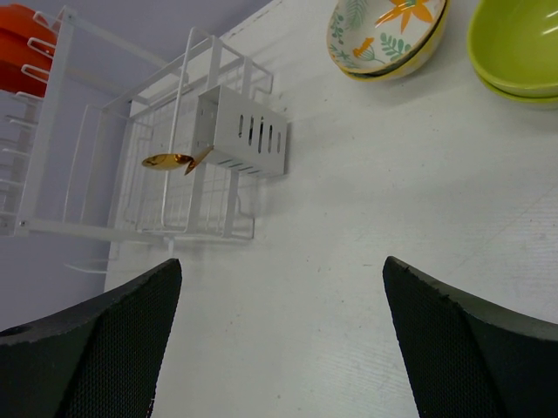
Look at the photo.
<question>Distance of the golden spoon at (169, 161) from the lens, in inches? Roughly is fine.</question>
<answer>~14 inches.</answer>
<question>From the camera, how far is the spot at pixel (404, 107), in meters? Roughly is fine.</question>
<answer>~0.36 meters.</answer>
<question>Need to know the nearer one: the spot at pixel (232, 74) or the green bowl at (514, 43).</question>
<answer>The green bowl at (514, 43).</answer>
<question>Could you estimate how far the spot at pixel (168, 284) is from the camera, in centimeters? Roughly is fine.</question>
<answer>~13 centimeters.</answer>
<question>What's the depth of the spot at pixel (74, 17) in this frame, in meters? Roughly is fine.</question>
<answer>~0.44 meters.</answer>
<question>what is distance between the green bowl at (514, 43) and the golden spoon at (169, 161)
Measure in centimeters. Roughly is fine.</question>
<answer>~32 centimeters.</answer>
